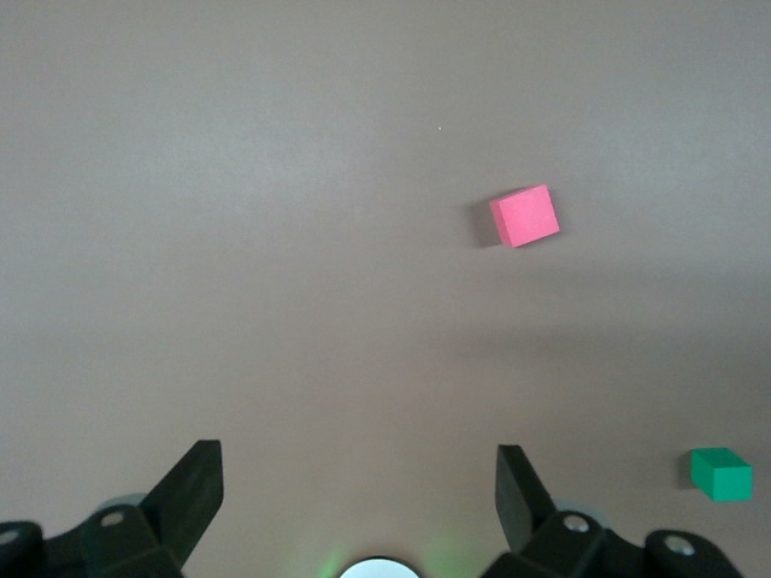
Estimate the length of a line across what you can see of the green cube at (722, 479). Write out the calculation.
Actual span: about 7.0 cm
Edge pixels: (722, 448), (722, 500)
Span in pixels = 500 - 448 = 52 px
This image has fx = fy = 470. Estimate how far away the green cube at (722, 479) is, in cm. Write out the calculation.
Distance from the camera = focal length * actual span / span in pixels = 470 * 7.0 / 52 = 63.3 cm
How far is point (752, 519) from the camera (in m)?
0.679
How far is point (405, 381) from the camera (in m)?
0.661
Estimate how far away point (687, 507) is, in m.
0.679
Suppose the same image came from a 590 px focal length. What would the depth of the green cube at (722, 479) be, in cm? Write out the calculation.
Distance from the camera = focal length * actual span / span in pixels = 590 * 7.0 / 52 = 79.4 cm
